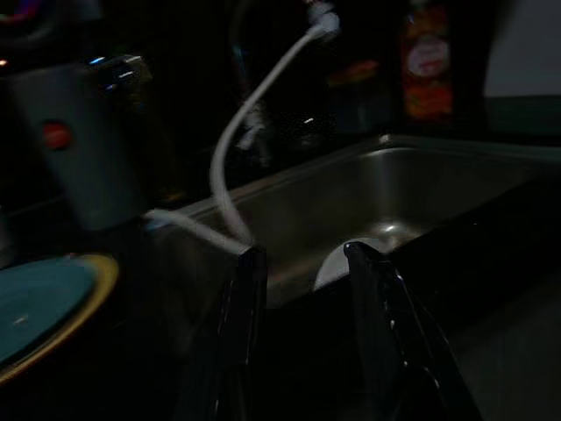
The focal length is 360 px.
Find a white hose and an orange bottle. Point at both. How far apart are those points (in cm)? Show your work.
White hose: pixel (232, 223), depth ~ 46.9 cm
Orange bottle: pixel (425, 43), depth ~ 65.9 cm
Gap across the image ~ 46.8 cm
Depth gap = 65.9 - 46.9 = 19.0 cm
Straight-line distance = sqrt(gap across the image**2 + depth gap**2) = sqrt(46.8**2 + 19.0**2) = 50.5 cm
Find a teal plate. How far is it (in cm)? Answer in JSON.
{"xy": [41, 293], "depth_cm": 35.8}
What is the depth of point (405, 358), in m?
0.07
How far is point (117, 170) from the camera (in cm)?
53.5
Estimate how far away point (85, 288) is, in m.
0.32
